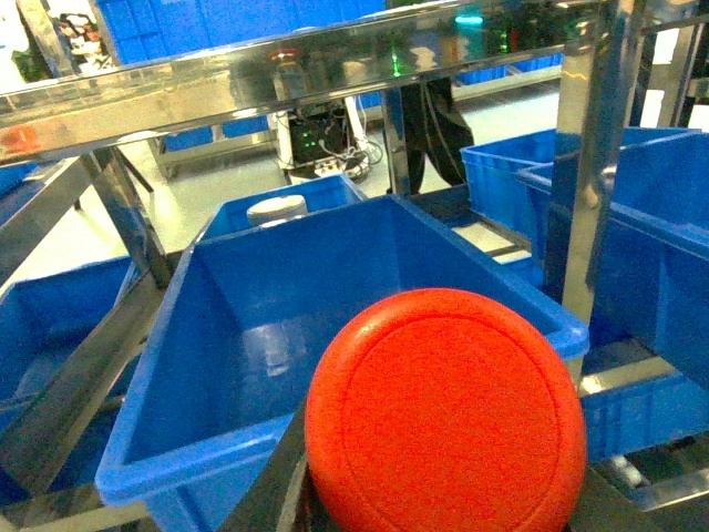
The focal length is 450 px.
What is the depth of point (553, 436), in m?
0.06
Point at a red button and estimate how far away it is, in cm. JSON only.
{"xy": [445, 412], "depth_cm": 6.2}
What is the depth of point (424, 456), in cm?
6.1
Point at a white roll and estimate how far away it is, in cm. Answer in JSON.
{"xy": [277, 206], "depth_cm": 104.1}
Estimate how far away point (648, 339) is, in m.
0.53
